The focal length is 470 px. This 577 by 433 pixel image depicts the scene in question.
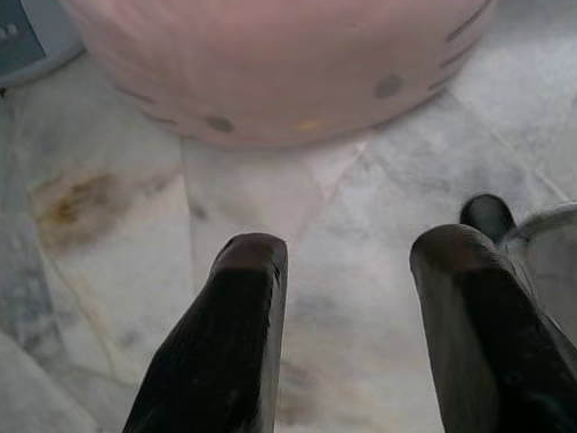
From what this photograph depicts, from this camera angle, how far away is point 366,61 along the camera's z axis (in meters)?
0.41

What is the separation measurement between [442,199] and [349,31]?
0.996 feet

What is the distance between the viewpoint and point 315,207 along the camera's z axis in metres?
0.64

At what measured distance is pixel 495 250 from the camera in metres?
0.09

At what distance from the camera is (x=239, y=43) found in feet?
1.28

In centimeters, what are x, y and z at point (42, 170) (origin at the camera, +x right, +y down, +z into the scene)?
(-36.3, -6.8, 71.5)

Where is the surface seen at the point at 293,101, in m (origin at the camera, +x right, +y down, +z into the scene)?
(0.005, -0.113, 0.460)

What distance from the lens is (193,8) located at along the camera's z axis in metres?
0.37

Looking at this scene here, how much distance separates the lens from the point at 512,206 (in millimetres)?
591

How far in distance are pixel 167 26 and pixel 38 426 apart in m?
0.67

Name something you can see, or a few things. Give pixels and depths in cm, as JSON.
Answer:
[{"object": "pink pillow", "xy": [272, 30], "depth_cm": 37.7}]

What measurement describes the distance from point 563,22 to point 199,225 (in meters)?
0.55

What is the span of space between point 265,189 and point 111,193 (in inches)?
9.01

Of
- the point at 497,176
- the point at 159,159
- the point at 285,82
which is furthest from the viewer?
the point at 159,159

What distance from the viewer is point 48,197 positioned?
716 millimetres

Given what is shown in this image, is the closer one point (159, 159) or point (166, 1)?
point (166, 1)

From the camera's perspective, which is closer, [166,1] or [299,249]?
[166,1]

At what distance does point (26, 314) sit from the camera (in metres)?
0.74
